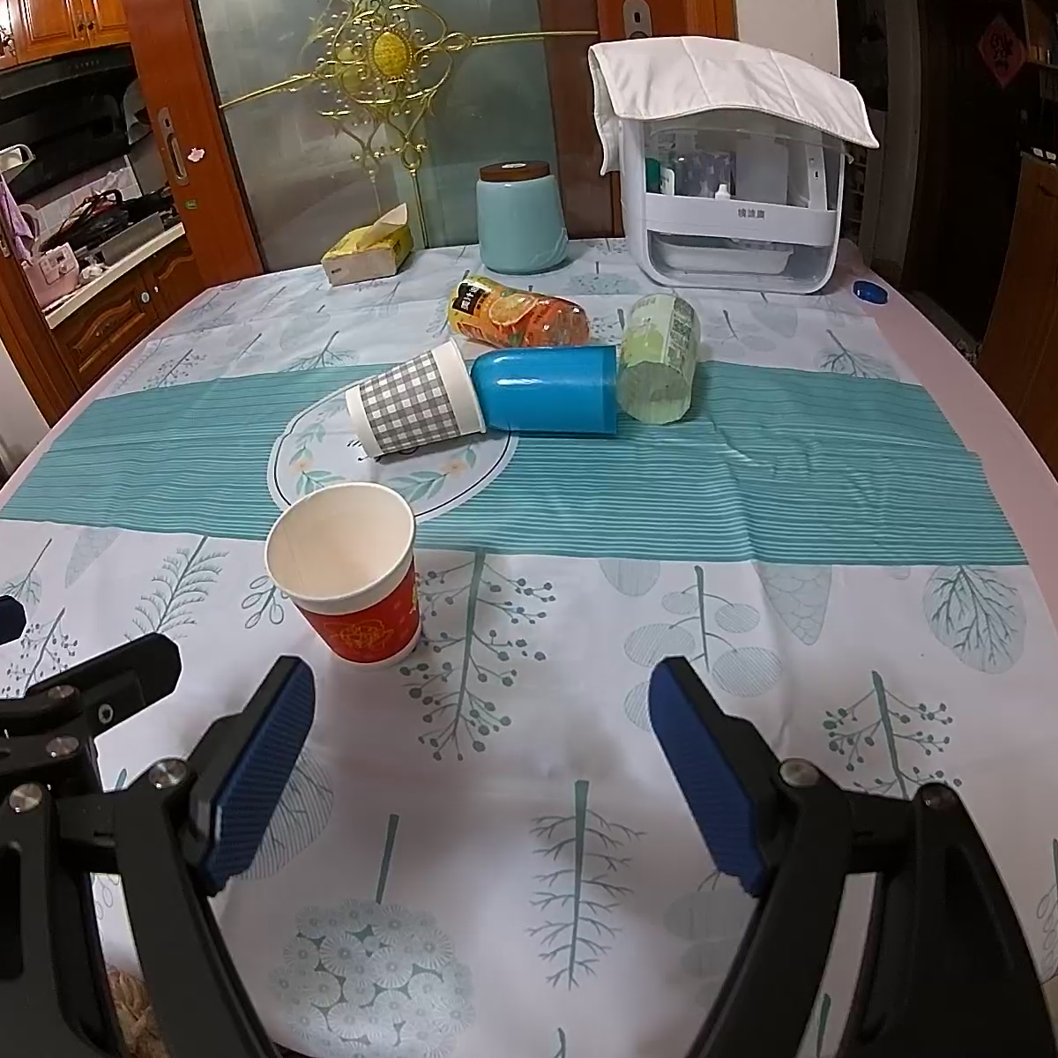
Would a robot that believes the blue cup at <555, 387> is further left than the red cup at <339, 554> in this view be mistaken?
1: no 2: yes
2
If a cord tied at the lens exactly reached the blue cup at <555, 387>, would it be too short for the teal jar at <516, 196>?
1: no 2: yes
2
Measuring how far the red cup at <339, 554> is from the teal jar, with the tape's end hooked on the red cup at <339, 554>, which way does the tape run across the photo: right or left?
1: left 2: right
2
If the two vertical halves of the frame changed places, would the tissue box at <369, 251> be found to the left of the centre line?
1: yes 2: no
2
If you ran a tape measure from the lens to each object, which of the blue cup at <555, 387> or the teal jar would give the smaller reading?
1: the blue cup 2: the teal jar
1
